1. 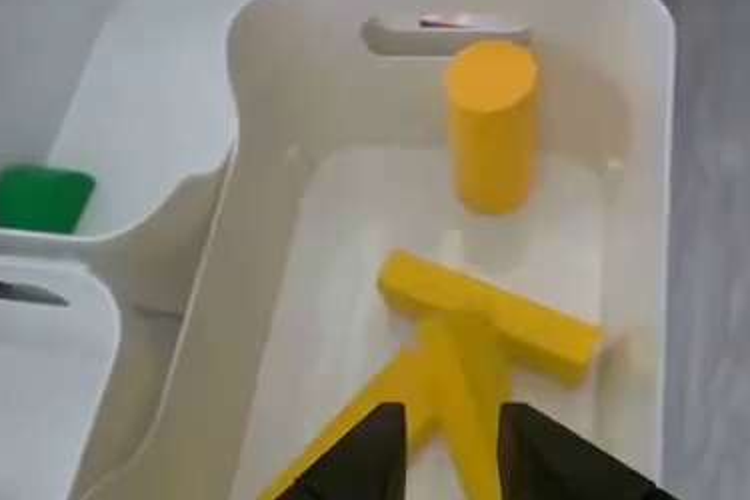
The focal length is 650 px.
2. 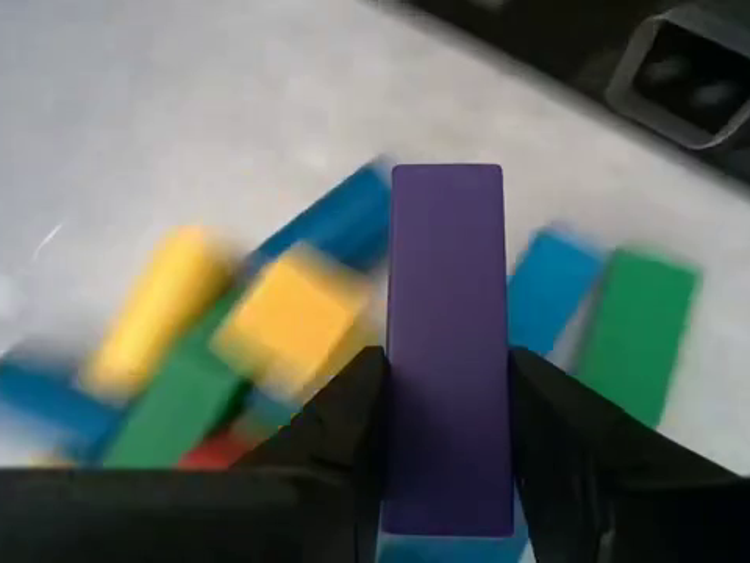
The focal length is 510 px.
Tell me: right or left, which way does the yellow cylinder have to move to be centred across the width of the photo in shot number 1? left
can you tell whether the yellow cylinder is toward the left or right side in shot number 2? left
